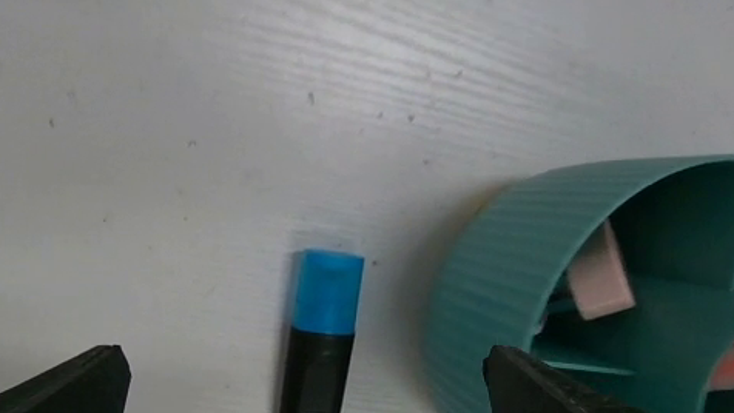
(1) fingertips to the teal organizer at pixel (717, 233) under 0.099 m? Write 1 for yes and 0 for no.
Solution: 0
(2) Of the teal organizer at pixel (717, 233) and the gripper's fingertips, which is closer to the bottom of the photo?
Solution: The gripper's fingertips are closer to the bottom edge than the teal organizer at pixel (717, 233).
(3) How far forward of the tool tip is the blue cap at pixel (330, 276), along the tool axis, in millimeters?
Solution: Something like 76 mm.
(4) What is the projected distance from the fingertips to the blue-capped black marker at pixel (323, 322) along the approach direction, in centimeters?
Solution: I'd say 6.2 cm.
